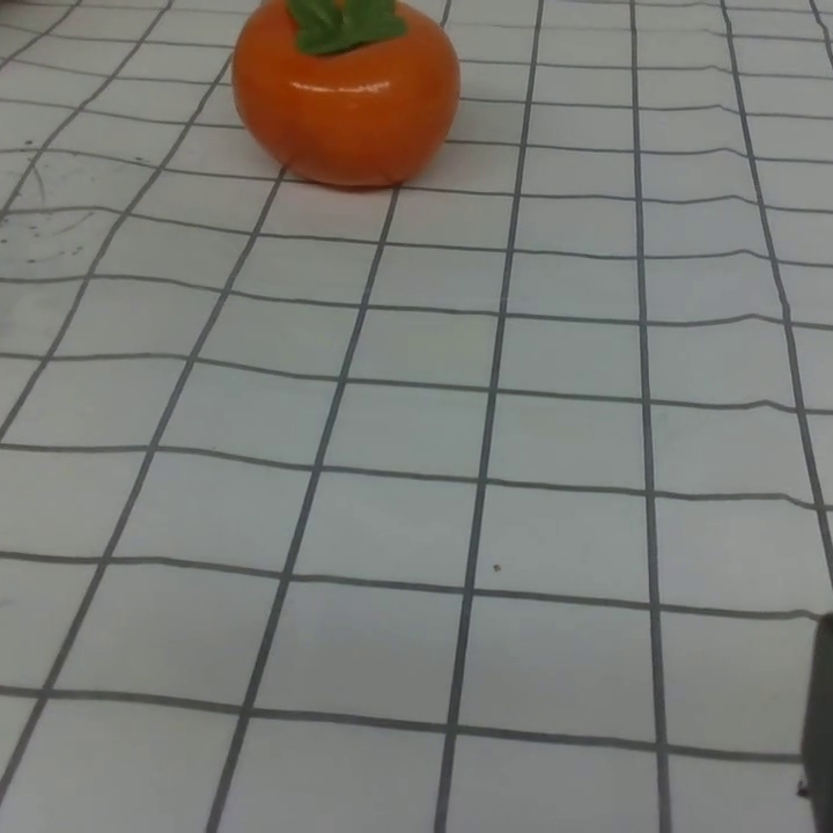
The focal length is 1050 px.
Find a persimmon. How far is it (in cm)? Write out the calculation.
Location: (344, 98)
Opposite edges: (234, 94), (459, 94)
Apparent span = 459 − 234 = 225 px
Real span ≈ 8.4 cm
Distance from the camera = focal length × real span / apparent span = 1050 × 8.4 / 225 = 39.2 cm
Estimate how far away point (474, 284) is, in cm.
37.0
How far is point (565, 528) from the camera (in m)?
0.288
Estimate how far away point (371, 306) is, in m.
0.361
